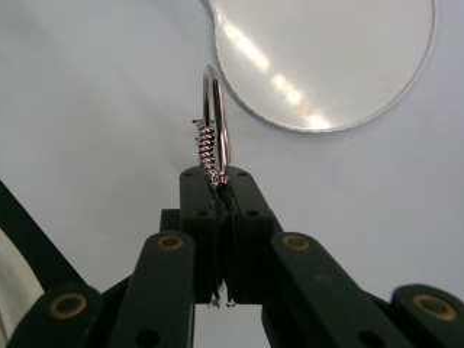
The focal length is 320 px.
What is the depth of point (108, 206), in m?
0.306
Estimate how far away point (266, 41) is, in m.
0.257
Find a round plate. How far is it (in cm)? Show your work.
Location: (322, 58)
Endpoints: (221, 65), (421, 65)
Size in pixels = 421 - 221 = 200 px
Physical size ≈ 15.6 cm
Distance from the camera = focal length * physical size / size in pixels = 320 * 15.6 / 200 = 25.0 cm
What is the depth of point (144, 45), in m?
0.285
